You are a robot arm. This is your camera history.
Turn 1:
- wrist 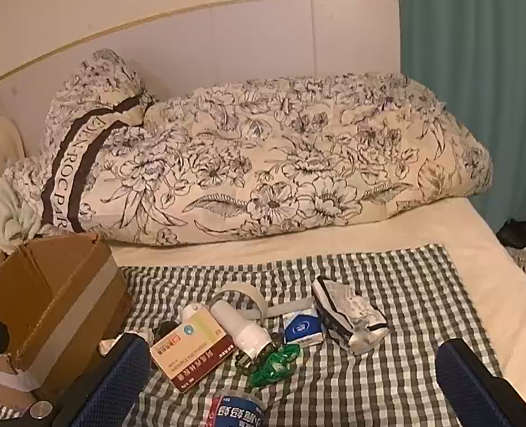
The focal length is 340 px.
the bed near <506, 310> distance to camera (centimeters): 42
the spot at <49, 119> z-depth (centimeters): 95
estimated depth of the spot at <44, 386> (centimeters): 32
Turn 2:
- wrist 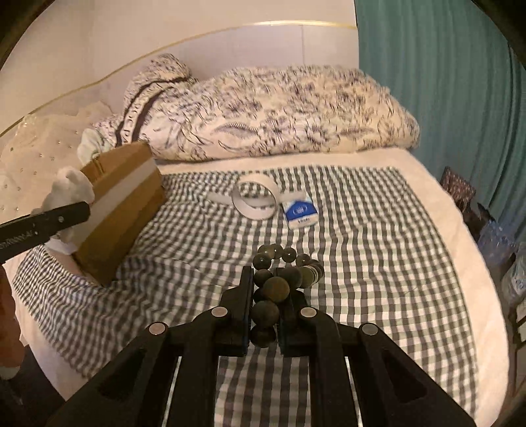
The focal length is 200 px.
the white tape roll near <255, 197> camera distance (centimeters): 42
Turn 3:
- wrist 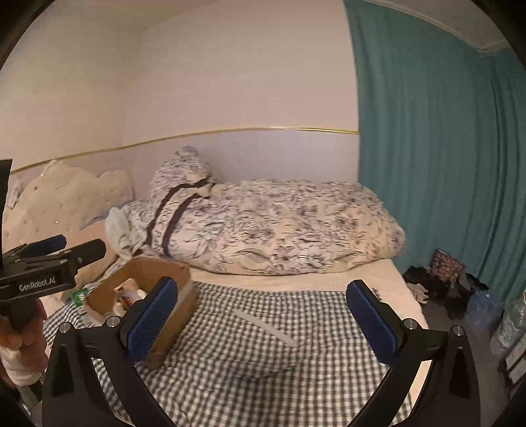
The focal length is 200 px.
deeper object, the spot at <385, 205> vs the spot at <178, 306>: spot at <385, 205>
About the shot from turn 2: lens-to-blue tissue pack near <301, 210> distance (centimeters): 34
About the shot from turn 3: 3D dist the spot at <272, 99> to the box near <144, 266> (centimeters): 126
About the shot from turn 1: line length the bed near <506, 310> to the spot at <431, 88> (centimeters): 110
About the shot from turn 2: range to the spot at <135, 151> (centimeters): 33
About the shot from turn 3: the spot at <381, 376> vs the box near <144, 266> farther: box near <144, 266>
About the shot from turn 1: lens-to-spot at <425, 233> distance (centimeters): 64
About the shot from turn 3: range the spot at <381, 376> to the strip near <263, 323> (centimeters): 35
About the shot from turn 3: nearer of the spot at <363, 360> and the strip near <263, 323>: spot at <363, 360>
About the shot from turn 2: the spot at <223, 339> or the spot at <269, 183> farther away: spot at <269, 183>
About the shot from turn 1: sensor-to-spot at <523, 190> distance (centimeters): 139
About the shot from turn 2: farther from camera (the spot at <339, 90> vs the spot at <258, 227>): spot at <339, 90>
